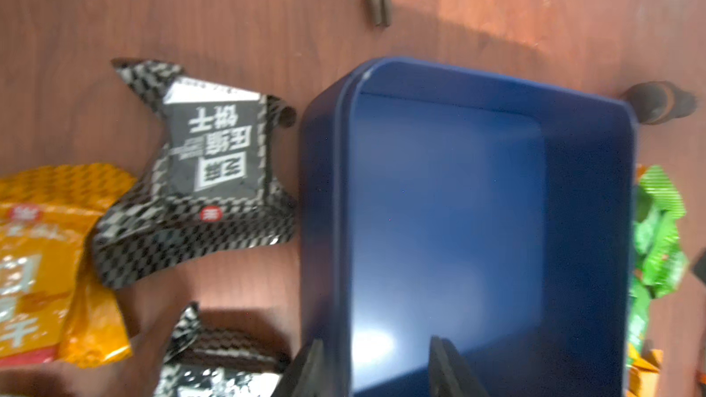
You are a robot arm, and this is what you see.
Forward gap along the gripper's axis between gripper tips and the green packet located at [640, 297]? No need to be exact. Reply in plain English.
Estimated 5 in.
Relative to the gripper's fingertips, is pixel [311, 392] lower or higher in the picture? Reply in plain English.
Pixel [311, 392] is lower in the picture.
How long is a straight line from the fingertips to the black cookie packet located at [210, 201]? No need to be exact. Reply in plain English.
It's 3 in.
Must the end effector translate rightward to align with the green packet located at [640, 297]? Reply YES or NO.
YES.
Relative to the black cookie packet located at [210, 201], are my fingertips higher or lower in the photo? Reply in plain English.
The fingertips are lower in the photo.
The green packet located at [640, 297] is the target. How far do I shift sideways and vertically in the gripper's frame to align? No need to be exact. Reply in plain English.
Move the gripper 10 in right and 5 in down.
